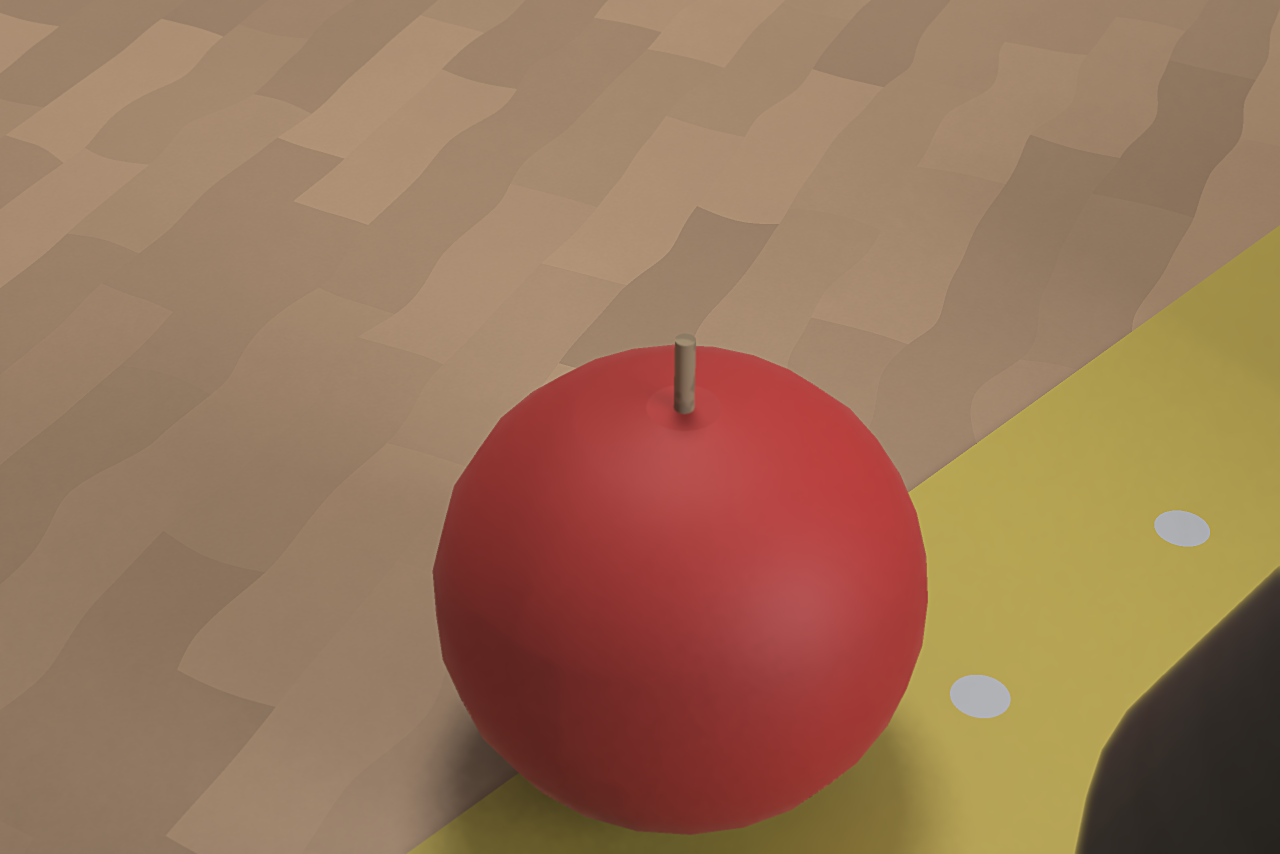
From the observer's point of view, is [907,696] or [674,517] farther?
[907,696]

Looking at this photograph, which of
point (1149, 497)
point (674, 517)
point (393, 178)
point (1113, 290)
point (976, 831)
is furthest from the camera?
point (393, 178)

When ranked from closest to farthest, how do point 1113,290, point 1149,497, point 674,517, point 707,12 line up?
point 674,517 → point 1149,497 → point 1113,290 → point 707,12

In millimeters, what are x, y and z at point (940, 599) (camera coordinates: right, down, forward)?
(45, 26, 311)

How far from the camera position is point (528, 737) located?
25.0 centimetres

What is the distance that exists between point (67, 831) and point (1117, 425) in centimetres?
17.8

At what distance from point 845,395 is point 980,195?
0.071 meters

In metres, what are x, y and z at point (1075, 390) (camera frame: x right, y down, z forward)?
(0.074, -0.006, 0.351)

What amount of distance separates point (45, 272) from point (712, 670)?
191 millimetres

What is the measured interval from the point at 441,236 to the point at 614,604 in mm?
163

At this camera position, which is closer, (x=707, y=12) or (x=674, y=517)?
(x=674, y=517)

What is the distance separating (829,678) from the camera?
244 millimetres

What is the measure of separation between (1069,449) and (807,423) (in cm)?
9.9

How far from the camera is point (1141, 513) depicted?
326 mm

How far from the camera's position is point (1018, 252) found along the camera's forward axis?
1.262ft

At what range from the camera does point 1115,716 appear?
292mm

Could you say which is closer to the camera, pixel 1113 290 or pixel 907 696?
pixel 907 696

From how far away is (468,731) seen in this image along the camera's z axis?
11.40 inches

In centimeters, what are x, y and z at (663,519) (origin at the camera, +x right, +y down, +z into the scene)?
(0.3, 1.1, 24.1)

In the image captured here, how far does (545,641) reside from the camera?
24.3cm

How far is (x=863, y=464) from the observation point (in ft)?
0.835

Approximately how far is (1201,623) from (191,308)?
0.597 feet

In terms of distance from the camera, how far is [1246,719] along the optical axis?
4.86 inches
